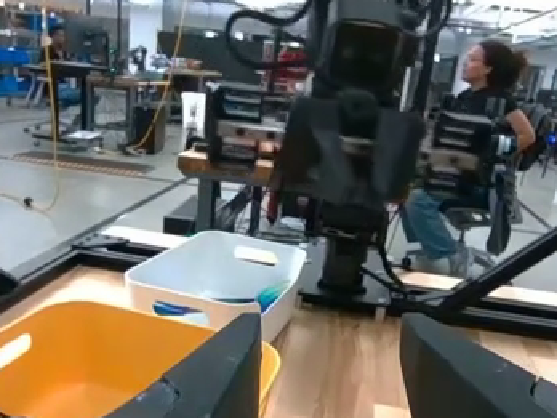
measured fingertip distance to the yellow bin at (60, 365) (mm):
392
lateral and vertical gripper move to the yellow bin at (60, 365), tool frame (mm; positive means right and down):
-205, 187
